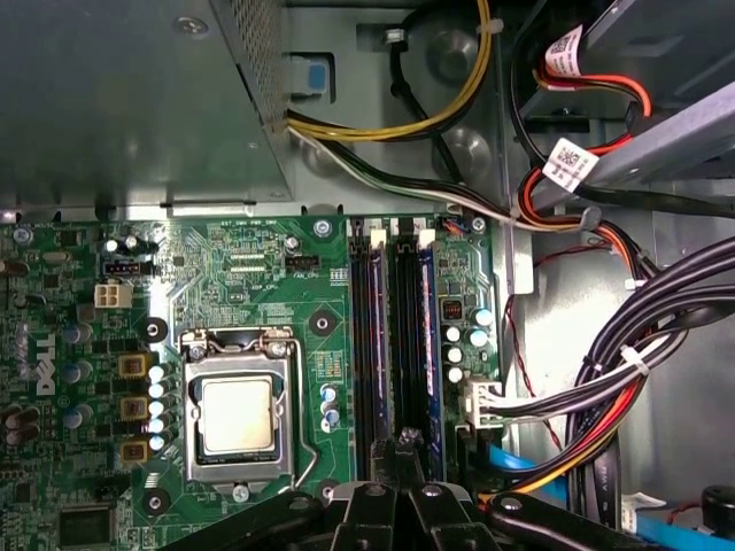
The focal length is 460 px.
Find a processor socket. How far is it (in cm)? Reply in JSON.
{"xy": [238, 413], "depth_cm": 19.7}
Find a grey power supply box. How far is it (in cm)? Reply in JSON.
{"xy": [128, 103], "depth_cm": 11.1}
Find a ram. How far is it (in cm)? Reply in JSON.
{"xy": [432, 347], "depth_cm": 19.0}
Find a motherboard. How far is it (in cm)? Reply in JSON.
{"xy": [240, 287], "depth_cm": 20.6}
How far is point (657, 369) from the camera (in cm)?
23.5
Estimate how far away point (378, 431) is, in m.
0.200
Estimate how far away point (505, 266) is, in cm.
22.3
